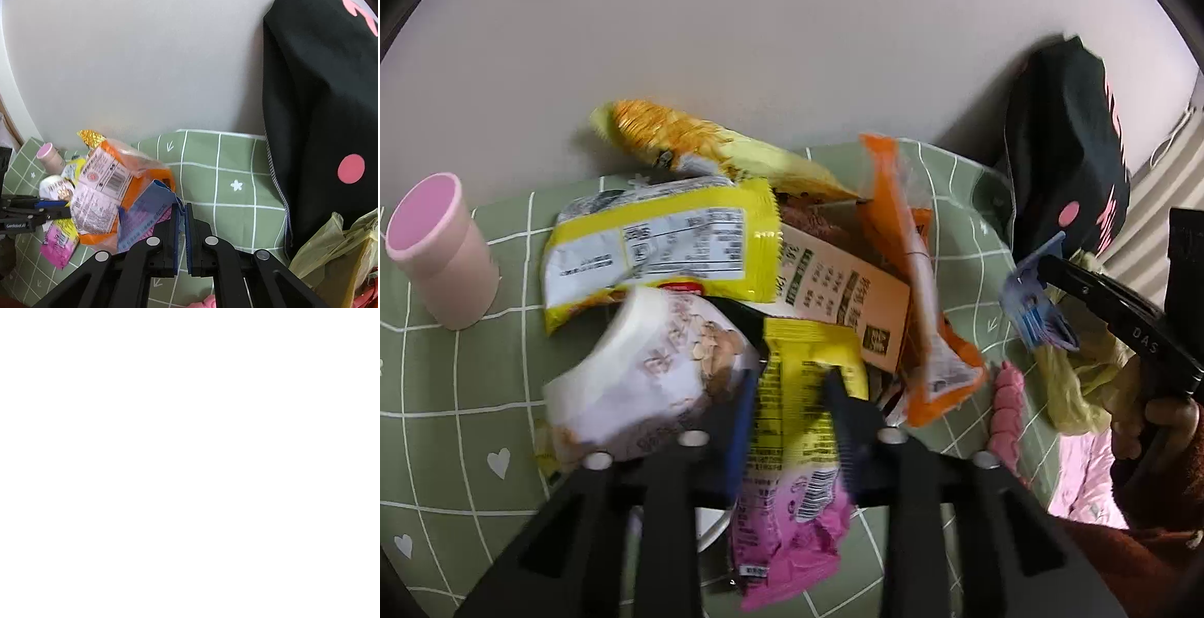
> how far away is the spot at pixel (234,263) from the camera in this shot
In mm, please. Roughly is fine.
57
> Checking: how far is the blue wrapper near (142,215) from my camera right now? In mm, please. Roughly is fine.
121
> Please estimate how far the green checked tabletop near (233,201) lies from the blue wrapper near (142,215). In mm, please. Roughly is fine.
103
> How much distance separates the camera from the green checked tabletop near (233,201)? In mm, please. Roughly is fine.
176
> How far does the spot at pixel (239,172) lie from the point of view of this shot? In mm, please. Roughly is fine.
197
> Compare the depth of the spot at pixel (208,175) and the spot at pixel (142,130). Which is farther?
spot at pixel (142,130)
